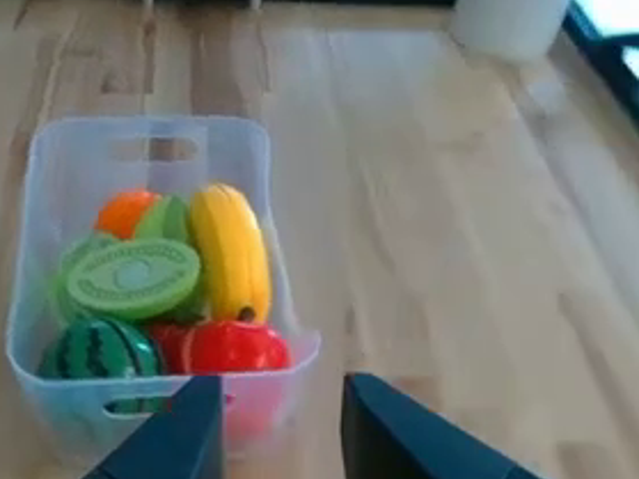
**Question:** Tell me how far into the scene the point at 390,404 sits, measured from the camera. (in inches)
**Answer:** 3.7 in.

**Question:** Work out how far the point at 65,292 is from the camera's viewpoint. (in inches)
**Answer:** 14.5 in.

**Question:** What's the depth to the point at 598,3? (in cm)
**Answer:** 81.3 cm.

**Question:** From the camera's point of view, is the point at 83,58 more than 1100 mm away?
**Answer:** No.

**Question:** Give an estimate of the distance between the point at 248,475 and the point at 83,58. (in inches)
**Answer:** 16.4 in.

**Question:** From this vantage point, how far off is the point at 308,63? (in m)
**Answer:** 0.669 m.

